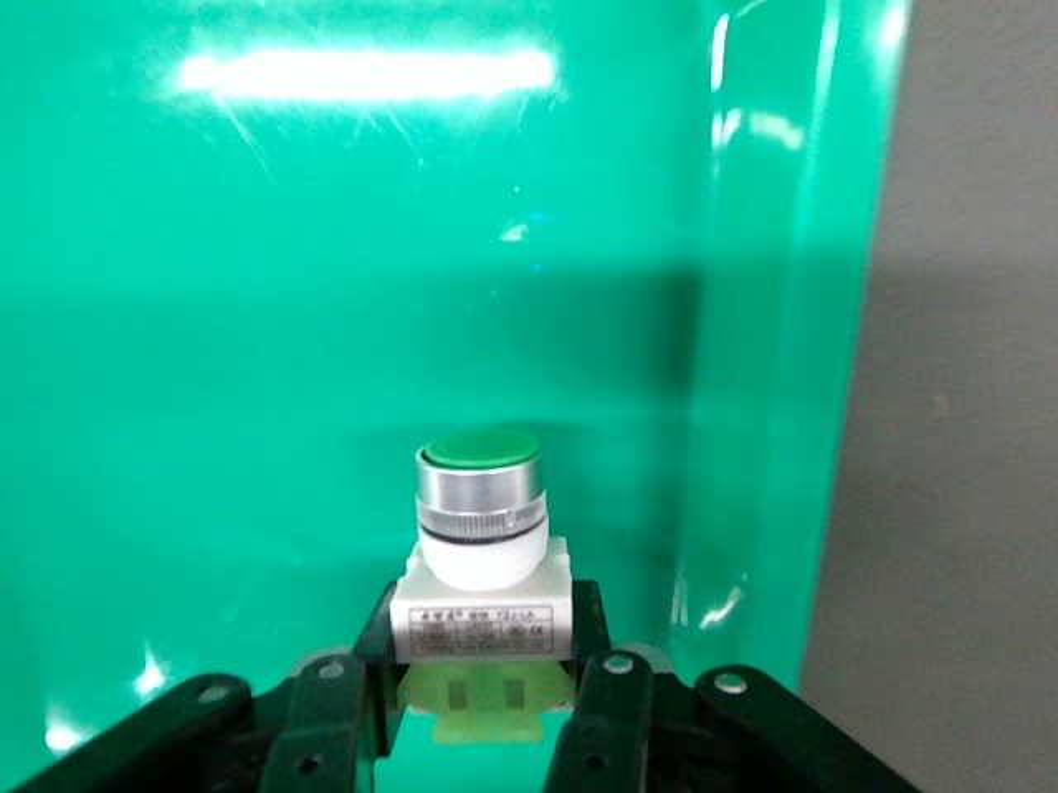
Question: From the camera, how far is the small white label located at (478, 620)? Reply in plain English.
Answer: The small white label located at (478, 620) sits 0.132 m from the camera.

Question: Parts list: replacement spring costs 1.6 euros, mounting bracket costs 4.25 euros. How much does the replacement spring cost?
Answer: 1.6 euros

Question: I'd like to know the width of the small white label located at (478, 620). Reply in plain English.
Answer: From the image, the width of the small white label located at (478, 620) is estimated at 0.010 m.

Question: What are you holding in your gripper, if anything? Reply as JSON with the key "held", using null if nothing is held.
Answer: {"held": "push-button switch"}

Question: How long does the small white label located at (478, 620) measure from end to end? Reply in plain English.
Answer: At full length, the small white label located at (478, 620) measures close to 0.030 m.

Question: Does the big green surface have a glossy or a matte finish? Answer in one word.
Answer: Glossy

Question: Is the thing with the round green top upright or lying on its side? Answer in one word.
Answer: Upright

